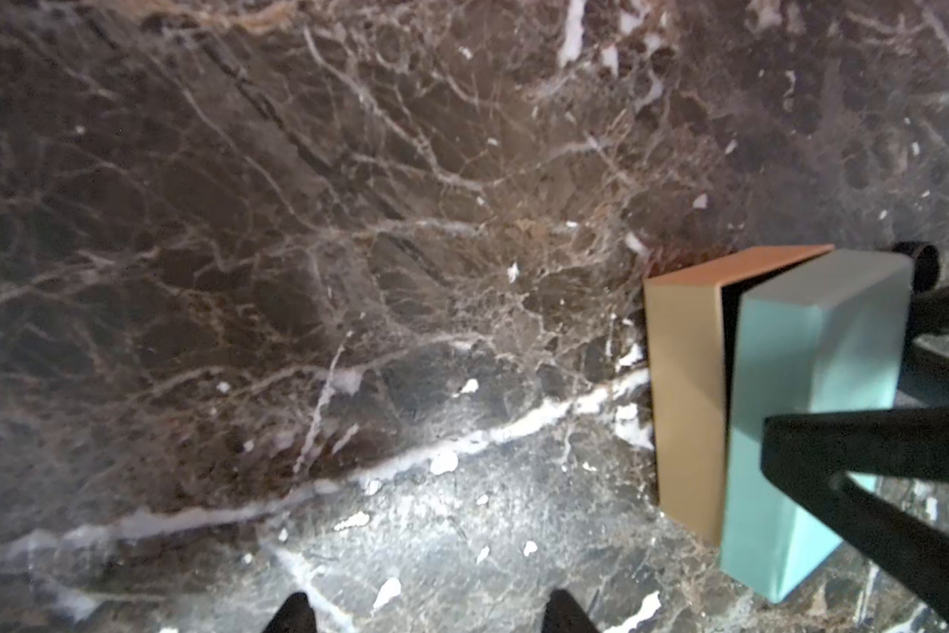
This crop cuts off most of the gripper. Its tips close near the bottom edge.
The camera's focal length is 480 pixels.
up-down alignment to the box at pixel (690, 297), tool frame	up by 1.5 inches
fingers to the box at pixel (690, 297) forward along the gripper's axis	2.5 inches
the box at pixel (690, 297) lateral offset from the gripper axis	right by 2.9 inches
